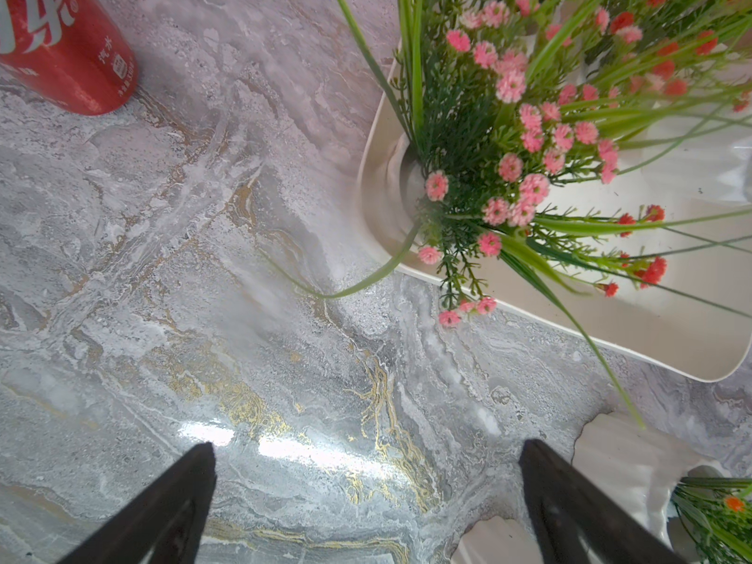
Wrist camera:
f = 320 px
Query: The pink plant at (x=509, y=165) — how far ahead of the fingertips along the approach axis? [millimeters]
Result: 73 mm
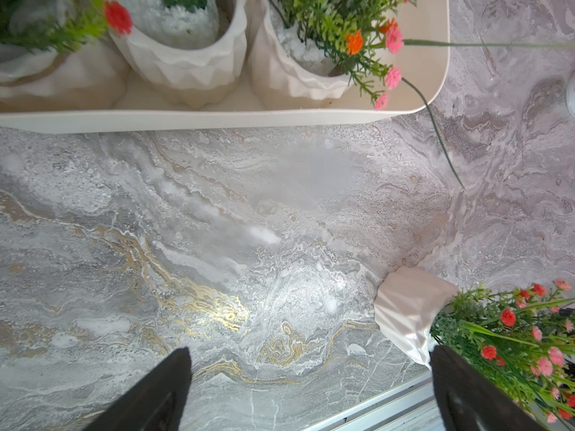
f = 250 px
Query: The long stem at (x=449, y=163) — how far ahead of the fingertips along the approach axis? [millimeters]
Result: 264 mm
